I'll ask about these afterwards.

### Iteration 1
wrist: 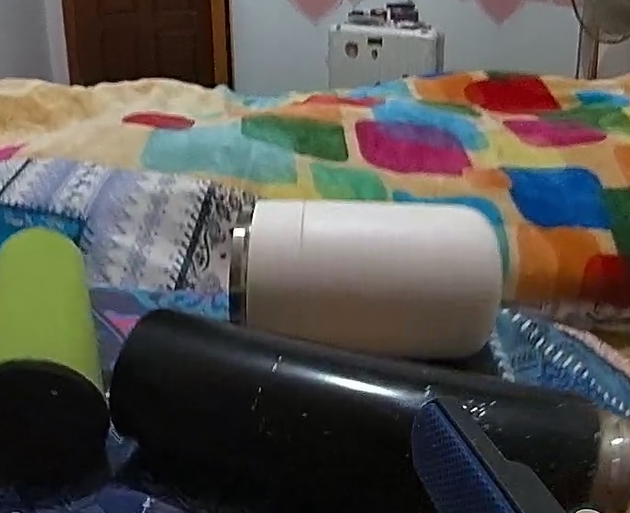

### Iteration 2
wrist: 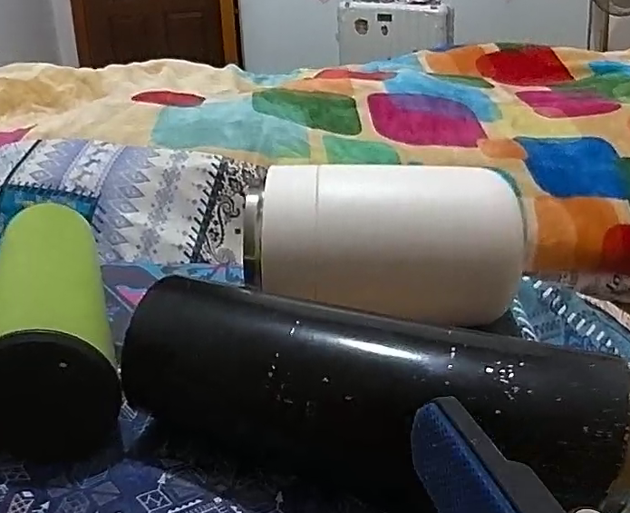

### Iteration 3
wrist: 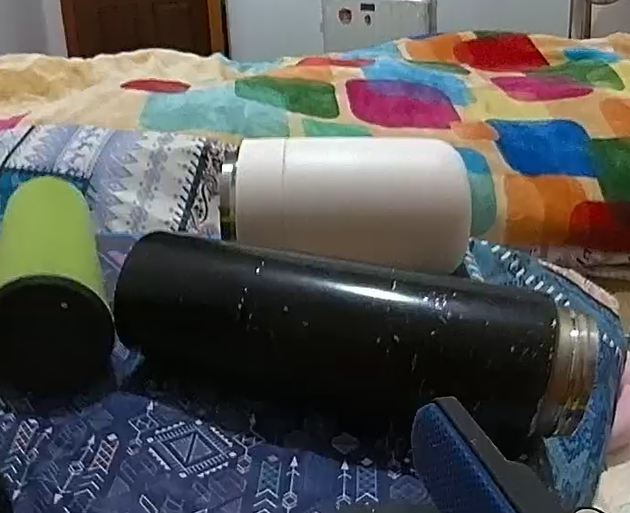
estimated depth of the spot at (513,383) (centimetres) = 20
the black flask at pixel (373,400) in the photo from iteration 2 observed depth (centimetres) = 18
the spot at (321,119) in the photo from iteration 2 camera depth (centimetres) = 72
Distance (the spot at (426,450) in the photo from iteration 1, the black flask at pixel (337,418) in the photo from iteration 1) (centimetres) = 8
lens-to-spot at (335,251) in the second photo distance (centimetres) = 26
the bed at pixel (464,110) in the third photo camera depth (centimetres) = 80
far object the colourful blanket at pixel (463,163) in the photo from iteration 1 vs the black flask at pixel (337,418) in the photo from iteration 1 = colourful blanket
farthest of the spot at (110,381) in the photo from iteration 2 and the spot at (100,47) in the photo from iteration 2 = spot at (100,47) in the photo from iteration 2
